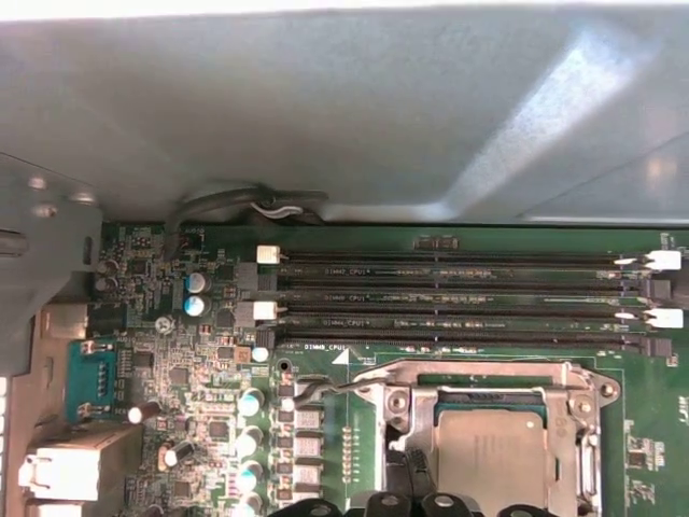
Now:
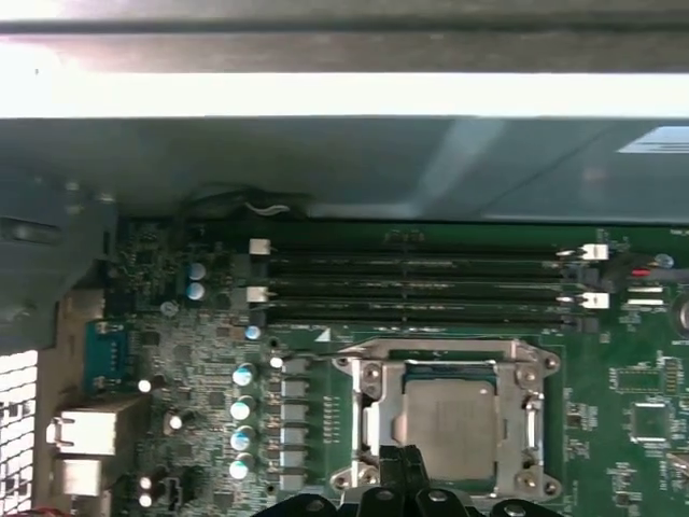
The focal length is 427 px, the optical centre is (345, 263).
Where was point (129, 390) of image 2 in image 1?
[118, 419]
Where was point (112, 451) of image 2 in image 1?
[94, 496]
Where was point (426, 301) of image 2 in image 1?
[461, 317]
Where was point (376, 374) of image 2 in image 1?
[403, 403]
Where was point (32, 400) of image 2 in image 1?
[1, 436]
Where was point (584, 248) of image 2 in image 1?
[649, 256]
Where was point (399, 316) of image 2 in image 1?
[430, 334]
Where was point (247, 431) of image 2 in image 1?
[253, 467]
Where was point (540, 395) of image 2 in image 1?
[597, 429]
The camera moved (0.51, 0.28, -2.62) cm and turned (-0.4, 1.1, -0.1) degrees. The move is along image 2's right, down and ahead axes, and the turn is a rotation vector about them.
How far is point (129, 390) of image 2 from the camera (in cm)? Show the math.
Same point in image 1: (118, 419)
Lens distortion: small
With the camera's turn undone = (118, 419) rotated by (0.4, -1.1, 0.1) degrees = (108, 417)
Disparity in y = 417 - 390 = 27 px
Pixels from centre = 417 - 263 = 154 px
Depth = (focal length · move down - pixels from centre · move ahead) / disparity = (427 · 0.28 - 154 · (-2.62)) / 27 = (119.56 - (-403.48)) / 27 = 523.04 / 27 = 19.4 cm
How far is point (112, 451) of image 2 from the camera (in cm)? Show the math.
Same point in image 1: (94, 496)
Lens distortion: small
With the camera's turn undone = (94, 496) rotated by (0.4, -1.1, 0.1) degrees = (83, 494)
Disparity in y = 494 - 451 = 43 px
Pixels from centre = 494 - 263 = 231 px
Depth = (focal length · move down - pixels from centre · move ahead) / disparity = (427 · 0.28 - 231 · (-2.62)) / 43 = (119.56 - (-605.22)) / 43 = 724.78 / 43 = 16.9 cm
